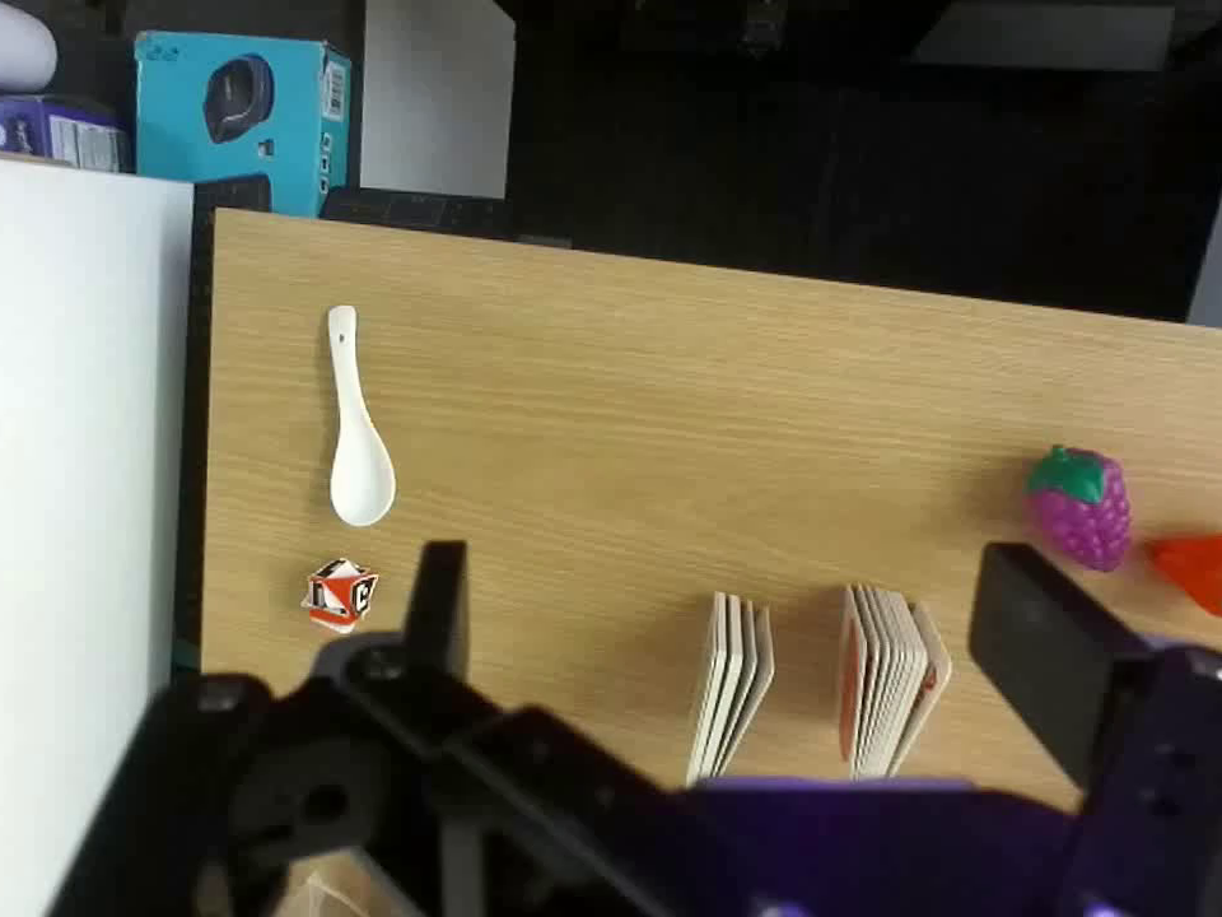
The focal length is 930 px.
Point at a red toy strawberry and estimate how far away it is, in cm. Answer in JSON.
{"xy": [1206, 571], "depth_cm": 49.9}
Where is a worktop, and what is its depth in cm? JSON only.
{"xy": [630, 383], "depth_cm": 57.1}
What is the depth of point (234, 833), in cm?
9.1
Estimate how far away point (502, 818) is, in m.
0.087
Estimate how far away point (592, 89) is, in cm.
132.1
